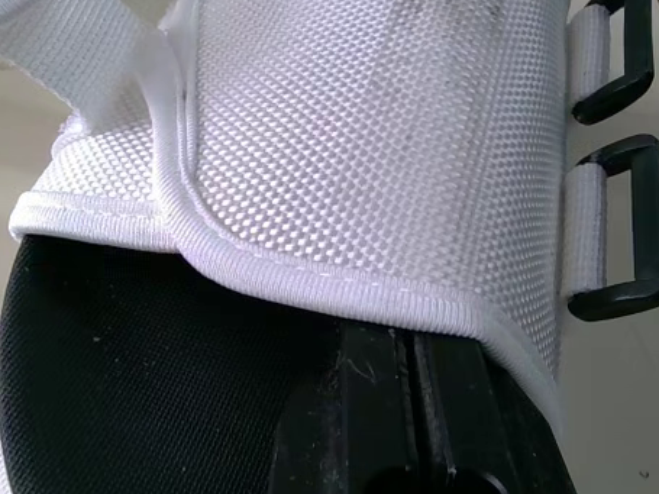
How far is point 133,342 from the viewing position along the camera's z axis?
10.0 cm

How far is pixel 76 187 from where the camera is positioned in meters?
0.10

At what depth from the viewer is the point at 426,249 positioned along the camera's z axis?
7.6 centimetres

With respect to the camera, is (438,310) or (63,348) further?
(63,348)

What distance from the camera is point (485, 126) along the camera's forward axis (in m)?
0.09

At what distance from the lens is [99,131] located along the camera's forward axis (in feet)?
0.33

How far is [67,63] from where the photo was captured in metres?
0.10

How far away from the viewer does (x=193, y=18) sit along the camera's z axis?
112mm

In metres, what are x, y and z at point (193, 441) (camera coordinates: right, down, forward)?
(-0.022, 0.031, 0.091)

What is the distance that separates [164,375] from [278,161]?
41 millimetres

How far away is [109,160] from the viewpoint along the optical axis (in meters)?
0.10

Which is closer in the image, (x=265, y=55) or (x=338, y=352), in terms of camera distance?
(x=338, y=352)

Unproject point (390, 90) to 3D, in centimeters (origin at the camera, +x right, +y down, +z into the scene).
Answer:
(1.0, -2.5, 9.3)

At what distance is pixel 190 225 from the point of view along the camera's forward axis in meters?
0.08

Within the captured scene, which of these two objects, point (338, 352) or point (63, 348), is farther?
point (63, 348)

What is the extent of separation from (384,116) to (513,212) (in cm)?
2.5

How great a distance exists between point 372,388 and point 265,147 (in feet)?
0.14

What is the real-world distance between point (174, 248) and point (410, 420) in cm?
4.6

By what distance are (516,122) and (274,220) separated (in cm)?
4.8

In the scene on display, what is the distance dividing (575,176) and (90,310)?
0.313 feet

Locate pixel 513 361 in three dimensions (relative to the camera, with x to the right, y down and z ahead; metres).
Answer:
(0.023, 0.014, 0.072)
